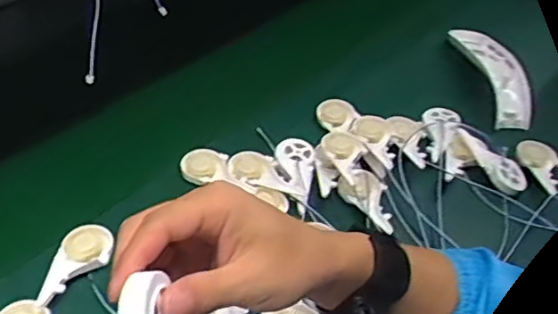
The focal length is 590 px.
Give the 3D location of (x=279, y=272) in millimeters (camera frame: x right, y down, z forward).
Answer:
(0, 62, 320)

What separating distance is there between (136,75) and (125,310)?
2.232 metres

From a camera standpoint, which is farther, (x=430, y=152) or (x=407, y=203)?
(x=430, y=152)

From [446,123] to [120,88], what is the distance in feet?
6.465

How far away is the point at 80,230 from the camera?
0.552m

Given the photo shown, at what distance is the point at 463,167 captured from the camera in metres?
0.656

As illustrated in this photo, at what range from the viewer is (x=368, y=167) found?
25.15 inches

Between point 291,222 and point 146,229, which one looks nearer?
point 146,229

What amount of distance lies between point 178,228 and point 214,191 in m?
0.027

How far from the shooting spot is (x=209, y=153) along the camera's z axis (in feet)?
2.081

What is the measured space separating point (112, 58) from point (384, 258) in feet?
6.861

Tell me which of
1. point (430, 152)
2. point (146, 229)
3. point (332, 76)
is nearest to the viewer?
point (146, 229)

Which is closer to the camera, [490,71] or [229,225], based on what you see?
[229,225]

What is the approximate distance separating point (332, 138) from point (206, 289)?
1.265 feet

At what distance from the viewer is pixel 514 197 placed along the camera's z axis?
0.616 m

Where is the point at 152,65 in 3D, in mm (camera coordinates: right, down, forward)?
(-494, -358, 2314)

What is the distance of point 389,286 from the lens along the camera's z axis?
15.02 inches

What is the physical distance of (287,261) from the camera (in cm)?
32.5

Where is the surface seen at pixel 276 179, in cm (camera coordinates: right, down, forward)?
(-0.2, 2.3, 61.1)

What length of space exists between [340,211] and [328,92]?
1.793ft

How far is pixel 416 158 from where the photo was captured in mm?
653

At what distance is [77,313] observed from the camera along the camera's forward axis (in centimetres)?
51.4

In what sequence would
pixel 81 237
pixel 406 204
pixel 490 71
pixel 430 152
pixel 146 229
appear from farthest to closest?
pixel 490 71
pixel 430 152
pixel 406 204
pixel 81 237
pixel 146 229
